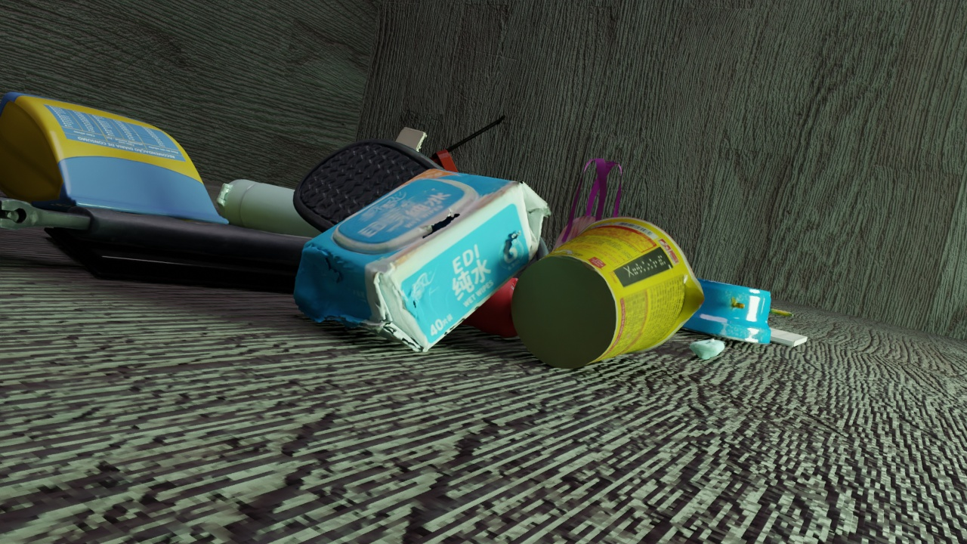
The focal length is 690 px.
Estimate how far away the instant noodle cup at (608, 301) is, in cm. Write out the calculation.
Edge pixels: (526, 347), (680, 248)
True size ≈ 11.9 cm
Apparent size = √((680 - 526)² + (347 - 248)²) = 183 px
Depth = focal length · true size / apparent size = 690 · 11.9 / 183 = 44.9 cm
